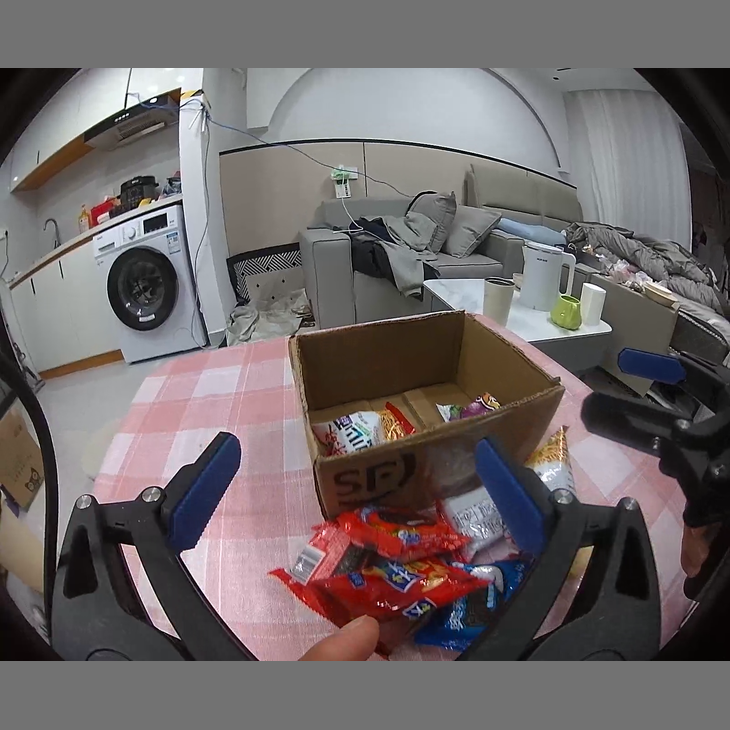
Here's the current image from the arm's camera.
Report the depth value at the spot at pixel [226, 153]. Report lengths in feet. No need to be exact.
7
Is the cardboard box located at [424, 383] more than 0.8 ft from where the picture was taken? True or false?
True
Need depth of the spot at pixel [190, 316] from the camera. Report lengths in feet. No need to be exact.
6
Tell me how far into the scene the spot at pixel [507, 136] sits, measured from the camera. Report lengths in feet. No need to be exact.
8
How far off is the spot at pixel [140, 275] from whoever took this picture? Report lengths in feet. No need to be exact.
5
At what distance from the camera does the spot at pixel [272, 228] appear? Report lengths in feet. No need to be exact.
8
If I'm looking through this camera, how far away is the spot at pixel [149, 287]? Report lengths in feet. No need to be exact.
5
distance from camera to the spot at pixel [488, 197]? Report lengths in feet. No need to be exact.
9
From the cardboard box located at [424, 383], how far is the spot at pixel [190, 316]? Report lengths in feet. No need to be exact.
6
